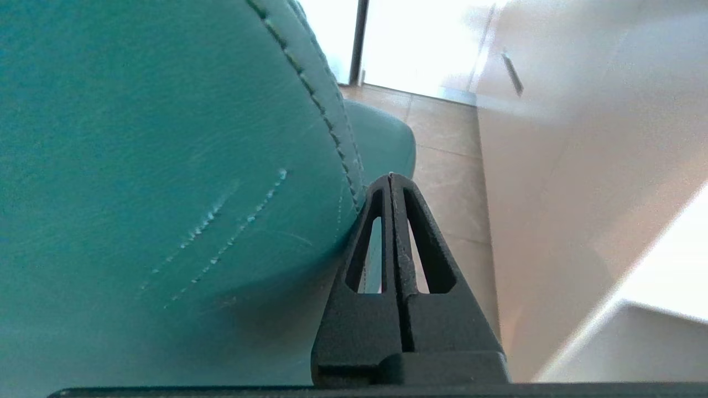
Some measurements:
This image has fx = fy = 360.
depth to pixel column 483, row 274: 41 inches.
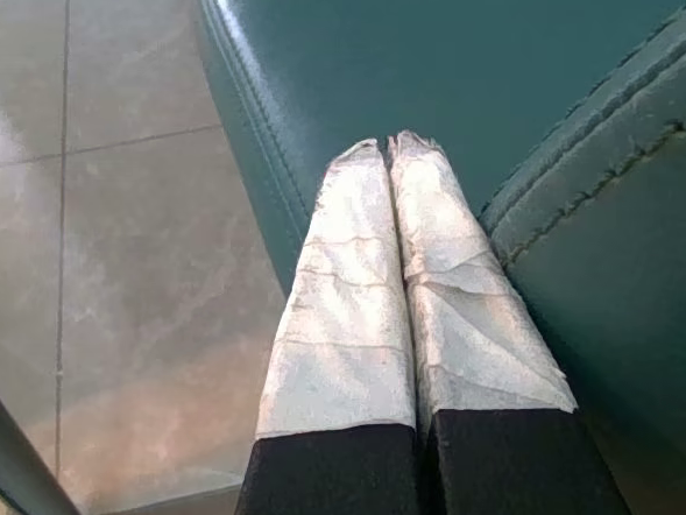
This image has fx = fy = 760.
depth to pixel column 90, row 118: 46 inches.
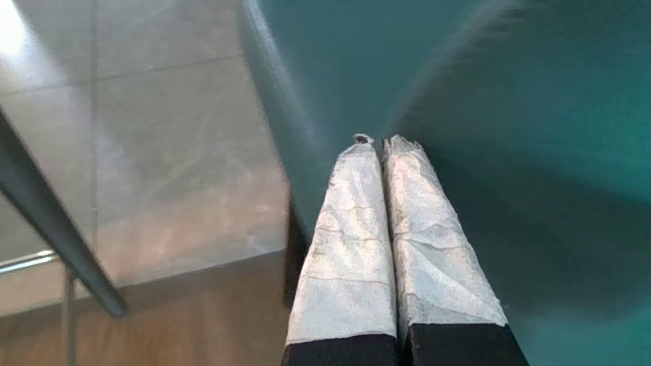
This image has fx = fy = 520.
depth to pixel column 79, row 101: 47 inches.
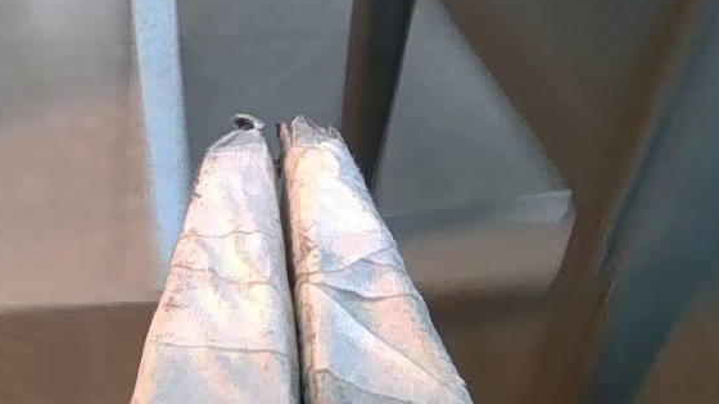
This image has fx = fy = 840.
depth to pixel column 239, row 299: 4 inches.
